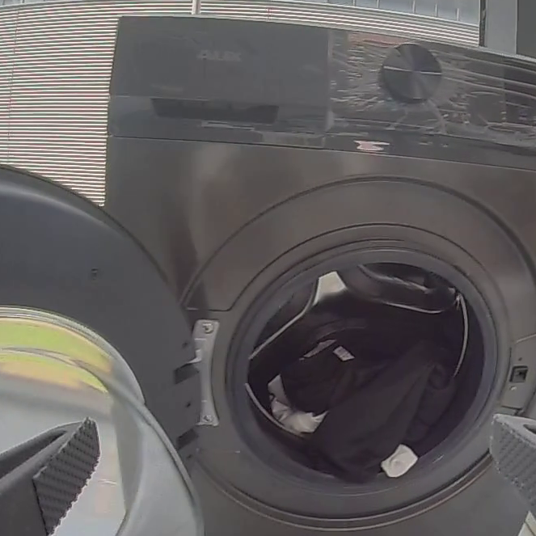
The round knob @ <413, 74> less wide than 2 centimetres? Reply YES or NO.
NO

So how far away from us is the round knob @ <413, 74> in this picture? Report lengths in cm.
39.1 centimetres

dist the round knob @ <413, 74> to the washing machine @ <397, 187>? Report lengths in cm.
11.2 centimetres

